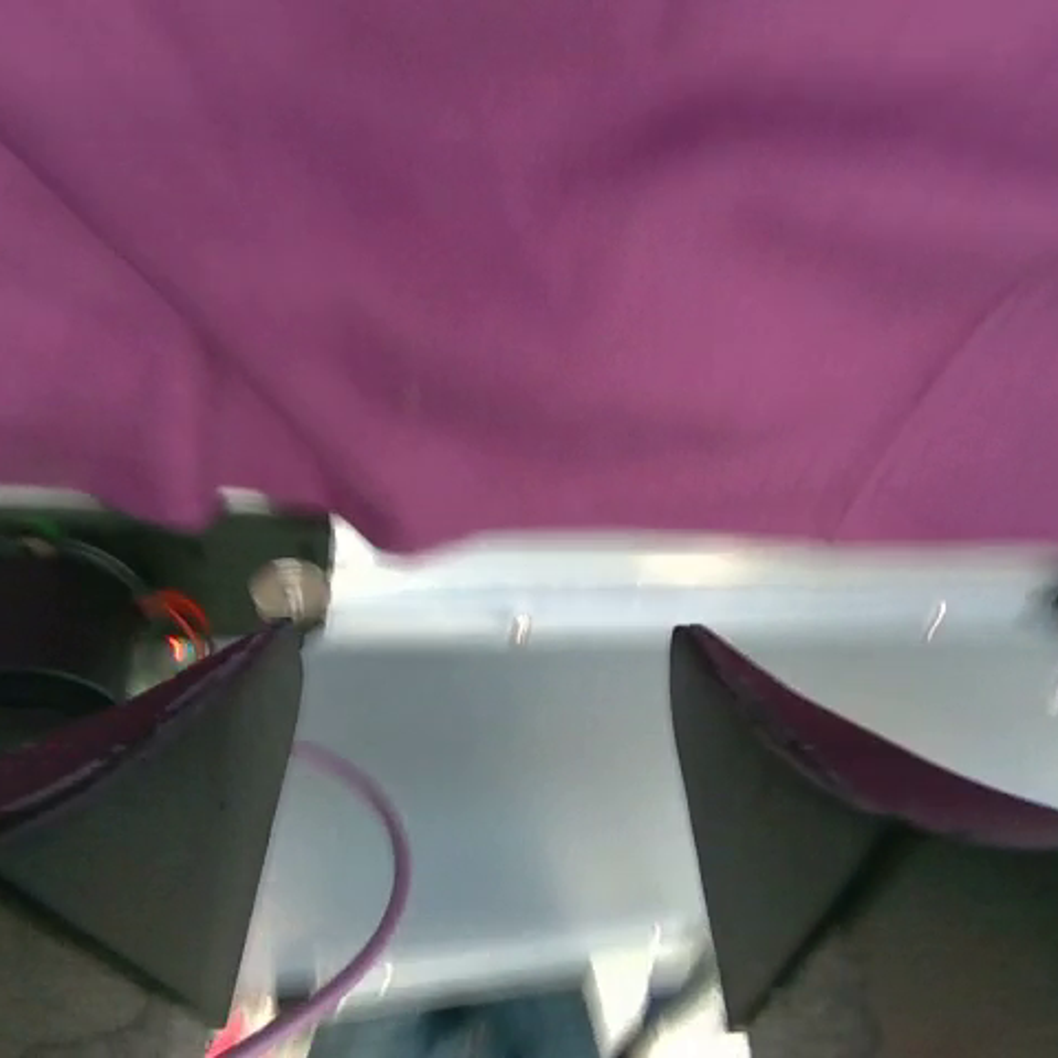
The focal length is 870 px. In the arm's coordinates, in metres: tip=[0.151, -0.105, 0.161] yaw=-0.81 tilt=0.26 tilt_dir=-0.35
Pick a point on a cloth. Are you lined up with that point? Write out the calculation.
Cloth: at (430, 270)
Where the gripper would land: (391, 245)
Gap right in the picture ~ 0.011 m
Gap up in the picture ~ -0.009 m
Picture right, in the arm's axes = (cos(yaw), sin(yaw)) = (cos(-0.81), sin(-0.81)) = (0.689, -0.724)
Picture up, in the arm's axes = (-sin(yaw), cos(yaw)) = (0.724, 0.689)
Move = gap right * picture right + gap up * picture up = 0.011 * (0.689, -0.724) + (-0.009) * (0.724, 0.689) = (0.001, -0.014) m
Goal = tip + move = (0.151, -0.105) + (0.001, -0.014) = (0.152, -0.119) m
Distance to move = sqrt(0.001**2 + (-0.014)**2) = 0.014 m
Lined up (within 0.02 m)? 0.014 < 0.02, so yes
